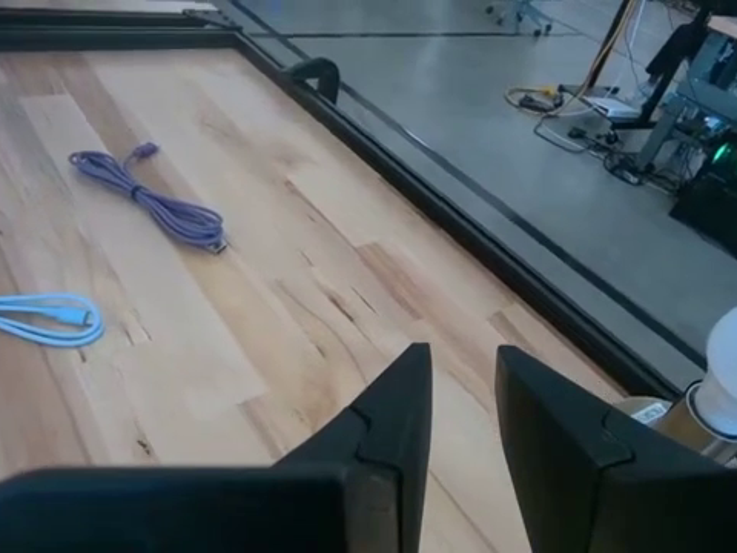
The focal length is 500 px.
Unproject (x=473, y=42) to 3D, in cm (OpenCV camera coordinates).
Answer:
(82.1, -181.7, 386.1)

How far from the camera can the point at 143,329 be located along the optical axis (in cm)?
34.1

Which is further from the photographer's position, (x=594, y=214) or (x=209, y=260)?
(x=594, y=214)

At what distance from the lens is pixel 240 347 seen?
1.126ft

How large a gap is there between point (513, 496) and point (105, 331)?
0.895 feet

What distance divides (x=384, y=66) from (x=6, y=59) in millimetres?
2854

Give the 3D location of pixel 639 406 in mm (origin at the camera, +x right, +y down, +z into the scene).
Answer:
(187, 90, 331)

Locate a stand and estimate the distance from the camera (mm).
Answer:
(697, 430), 259 mm

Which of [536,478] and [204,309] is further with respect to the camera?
[204,309]

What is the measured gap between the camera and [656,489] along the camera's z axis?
46 mm

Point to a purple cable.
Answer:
(155, 200)

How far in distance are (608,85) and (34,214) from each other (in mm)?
3740

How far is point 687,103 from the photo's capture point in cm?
238.9

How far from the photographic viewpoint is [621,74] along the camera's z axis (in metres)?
3.333

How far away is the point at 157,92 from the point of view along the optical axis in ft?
1.912

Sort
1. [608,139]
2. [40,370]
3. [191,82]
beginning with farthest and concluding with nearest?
1. [608,139]
2. [191,82]
3. [40,370]

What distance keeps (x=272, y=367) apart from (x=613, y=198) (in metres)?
2.535

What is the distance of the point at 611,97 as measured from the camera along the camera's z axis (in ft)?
10.372

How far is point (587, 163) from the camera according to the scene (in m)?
2.696
